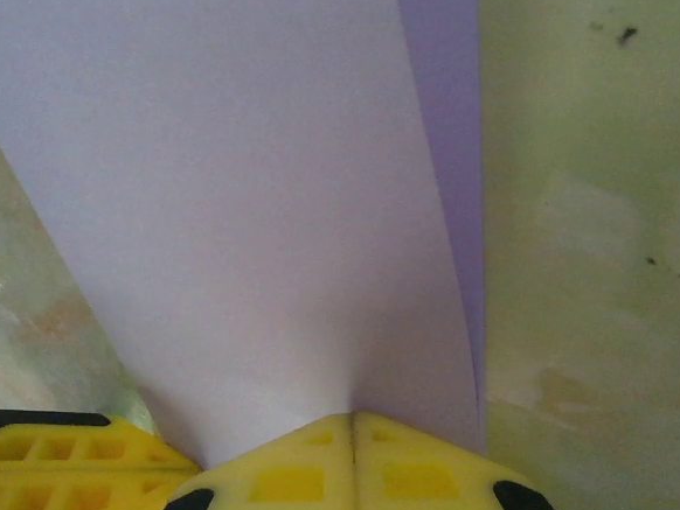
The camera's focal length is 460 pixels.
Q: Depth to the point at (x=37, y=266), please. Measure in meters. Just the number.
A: 0.160
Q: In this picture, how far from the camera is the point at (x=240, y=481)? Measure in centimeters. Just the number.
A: 6.6
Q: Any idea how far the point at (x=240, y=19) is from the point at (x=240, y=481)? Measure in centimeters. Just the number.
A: 7.7
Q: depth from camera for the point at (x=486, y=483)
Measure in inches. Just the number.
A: 2.5
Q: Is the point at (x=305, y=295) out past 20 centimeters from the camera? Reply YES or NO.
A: NO
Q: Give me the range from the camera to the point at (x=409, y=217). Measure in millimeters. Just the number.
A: 75
